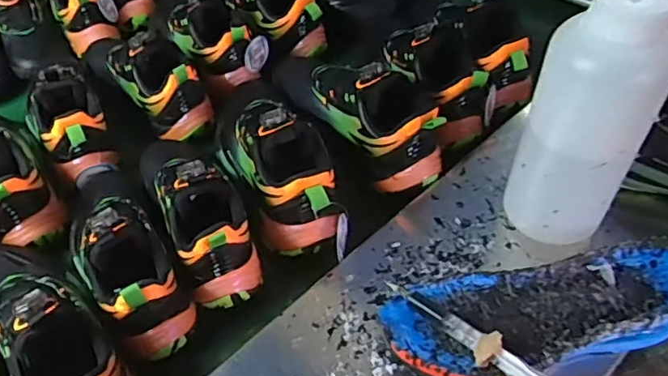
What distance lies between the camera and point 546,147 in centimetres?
52.5

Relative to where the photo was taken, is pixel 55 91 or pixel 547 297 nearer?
pixel 547 297

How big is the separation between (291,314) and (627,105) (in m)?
0.335

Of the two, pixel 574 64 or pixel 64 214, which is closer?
pixel 574 64

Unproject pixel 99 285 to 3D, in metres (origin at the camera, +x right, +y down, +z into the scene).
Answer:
(-0.213, 0.089, 0.510)

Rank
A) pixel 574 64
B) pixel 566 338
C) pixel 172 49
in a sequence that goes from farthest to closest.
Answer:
pixel 172 49
pixel 566 338
pixel 574 64

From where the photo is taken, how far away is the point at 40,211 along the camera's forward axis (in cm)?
63.0

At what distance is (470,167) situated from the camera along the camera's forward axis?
679mm

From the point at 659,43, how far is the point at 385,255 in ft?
0.980

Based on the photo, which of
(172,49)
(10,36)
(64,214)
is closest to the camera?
(64,214)

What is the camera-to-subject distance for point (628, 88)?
1.522ft

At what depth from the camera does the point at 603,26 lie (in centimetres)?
44.3

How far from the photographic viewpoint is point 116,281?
51.3cm

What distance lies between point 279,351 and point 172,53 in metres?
0.412

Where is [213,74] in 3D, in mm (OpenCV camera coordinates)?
(-166, -155, 781)

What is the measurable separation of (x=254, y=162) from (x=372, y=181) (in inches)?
6.06

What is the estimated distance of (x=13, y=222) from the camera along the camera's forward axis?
606mm

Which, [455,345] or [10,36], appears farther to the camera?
[10,36]

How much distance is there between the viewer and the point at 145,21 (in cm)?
90.9

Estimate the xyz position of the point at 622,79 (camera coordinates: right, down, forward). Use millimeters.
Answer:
(212, -81, 458)

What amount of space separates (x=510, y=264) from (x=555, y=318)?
8.0 centimetres

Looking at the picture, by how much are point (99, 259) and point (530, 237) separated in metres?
0.419

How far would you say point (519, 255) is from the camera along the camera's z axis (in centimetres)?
60.5
